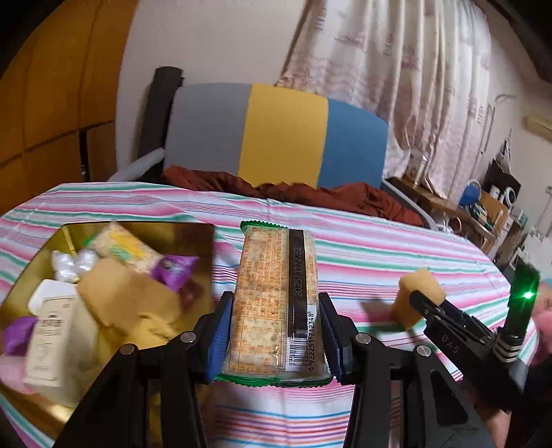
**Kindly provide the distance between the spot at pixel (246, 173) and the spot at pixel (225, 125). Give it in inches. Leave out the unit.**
10.0

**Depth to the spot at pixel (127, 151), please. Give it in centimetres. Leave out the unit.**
105.9

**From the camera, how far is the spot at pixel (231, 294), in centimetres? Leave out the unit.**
10.9

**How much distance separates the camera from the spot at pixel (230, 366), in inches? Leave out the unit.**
3.3

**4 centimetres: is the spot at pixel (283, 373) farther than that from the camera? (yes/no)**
Yes.

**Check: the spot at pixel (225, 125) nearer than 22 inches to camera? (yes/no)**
No.

